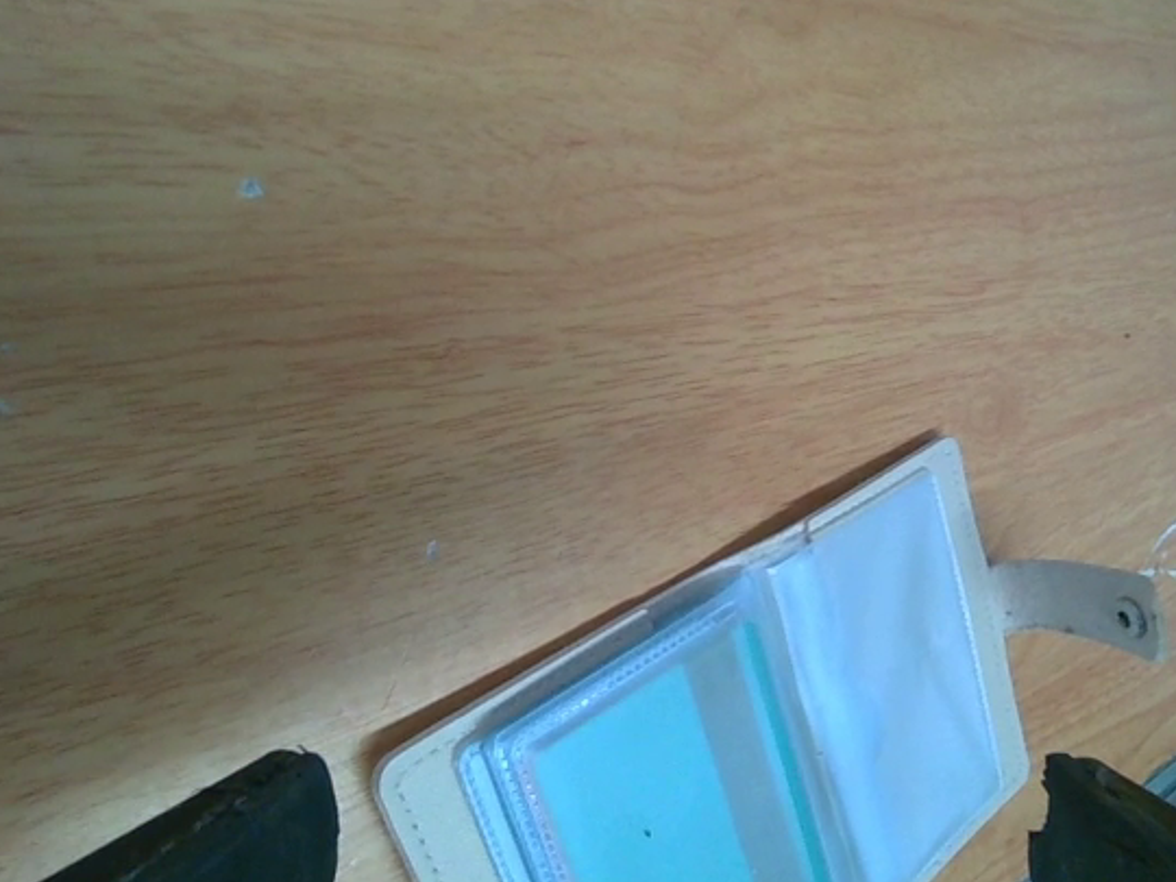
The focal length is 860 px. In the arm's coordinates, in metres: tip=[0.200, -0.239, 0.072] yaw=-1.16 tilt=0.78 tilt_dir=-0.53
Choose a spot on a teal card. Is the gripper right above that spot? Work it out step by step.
Teal card: at (641, 846)
Where the gripper would land: (452, 689)
Offset right in the image ≈ 0.033 m
Offset up in the image ≈ -0.032 m
Image right, in the arm's axes = (cos(yaw), sin(yaw)) = (cos(-1.16), sin(-1.16)) = (0.399, -0.917)
Image up, in the arm's axes = (-sin(yaw), cos(yaw)) = (0.917, 0.399)
Move = offset right * image right + offset up * image up = 0.033 * (0.399, -0.917) + (-0.032) * (0.917, 0.399) = (-0.016, -0.043) m
Target = tip + move = (0.200, -0.239) + (-0.016, -0.043) = (0.184, -0.282) m
Length of the move = sqrt((-0.016)^2 + (-0.043)^2) = 0.046 m
Lined up (within 0.02 m)? 0.046 >= 0.02, so no
